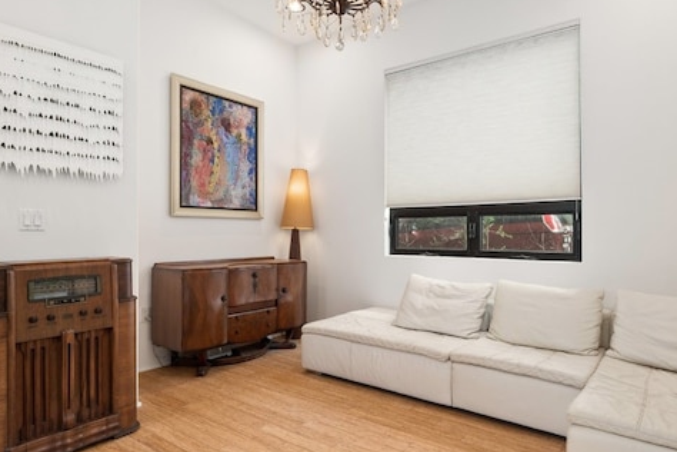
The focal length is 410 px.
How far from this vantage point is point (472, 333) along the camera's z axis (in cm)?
298

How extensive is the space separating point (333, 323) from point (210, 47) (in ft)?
9.34

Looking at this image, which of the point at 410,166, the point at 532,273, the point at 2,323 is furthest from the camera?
the point at 410,166

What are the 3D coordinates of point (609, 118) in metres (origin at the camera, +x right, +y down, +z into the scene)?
(1.95, -0.77, 2.82)

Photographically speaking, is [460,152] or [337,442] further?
[460,152]

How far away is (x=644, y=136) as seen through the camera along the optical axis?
2.67 meters

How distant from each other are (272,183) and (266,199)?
19 centimetres

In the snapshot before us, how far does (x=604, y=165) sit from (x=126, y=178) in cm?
331

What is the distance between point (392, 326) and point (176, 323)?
1.72 meters

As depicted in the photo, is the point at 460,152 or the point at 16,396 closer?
the point at 16,396

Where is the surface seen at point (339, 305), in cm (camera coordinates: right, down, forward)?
(2, 86, 441)

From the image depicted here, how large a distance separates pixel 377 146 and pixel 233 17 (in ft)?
6.34

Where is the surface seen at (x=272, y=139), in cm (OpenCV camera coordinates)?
(-71, -94, 460)

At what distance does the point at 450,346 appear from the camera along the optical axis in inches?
110

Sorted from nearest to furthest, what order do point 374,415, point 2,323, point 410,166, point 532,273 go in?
point 2,323
point 374,415
point 532,273
point 410,166

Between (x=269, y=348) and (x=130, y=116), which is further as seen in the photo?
(x=269, y=348)

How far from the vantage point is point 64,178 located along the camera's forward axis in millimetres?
2563

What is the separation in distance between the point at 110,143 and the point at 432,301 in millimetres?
2504

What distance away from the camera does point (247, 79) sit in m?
4.36

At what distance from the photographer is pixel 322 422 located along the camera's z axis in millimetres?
2554

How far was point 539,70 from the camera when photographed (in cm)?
317

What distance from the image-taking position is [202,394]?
3.06m

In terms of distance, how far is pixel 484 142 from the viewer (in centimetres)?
343
